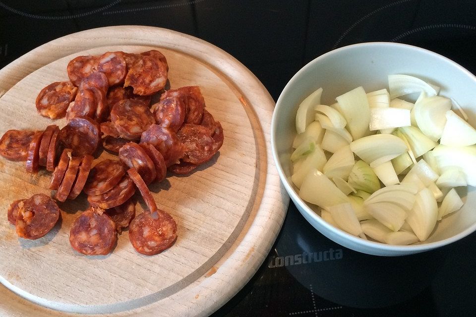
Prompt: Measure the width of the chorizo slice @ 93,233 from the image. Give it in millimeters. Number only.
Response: 34

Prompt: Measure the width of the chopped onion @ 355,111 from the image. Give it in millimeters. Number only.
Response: 21

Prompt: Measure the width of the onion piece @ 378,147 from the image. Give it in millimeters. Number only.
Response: 20

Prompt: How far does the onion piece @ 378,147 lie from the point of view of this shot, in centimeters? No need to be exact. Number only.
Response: 40

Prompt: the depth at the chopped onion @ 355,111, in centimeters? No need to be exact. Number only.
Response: 41

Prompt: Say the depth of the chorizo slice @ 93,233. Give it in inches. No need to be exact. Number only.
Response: 16

